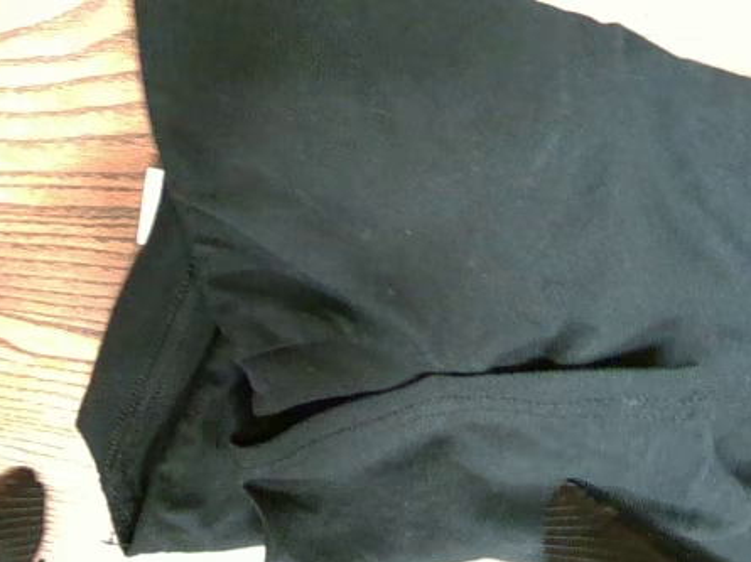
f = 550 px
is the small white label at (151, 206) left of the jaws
yes
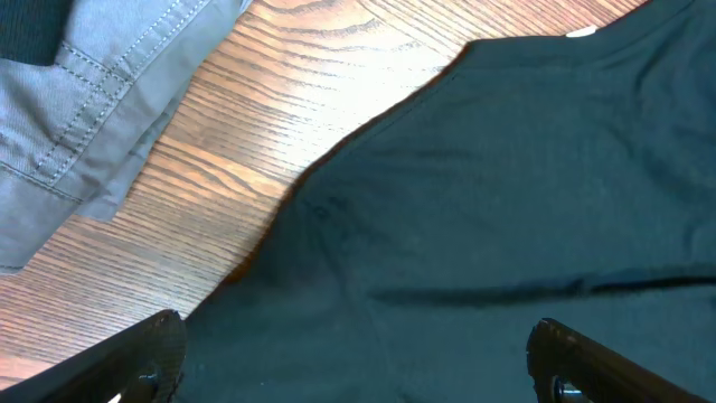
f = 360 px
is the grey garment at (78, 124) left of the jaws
yes
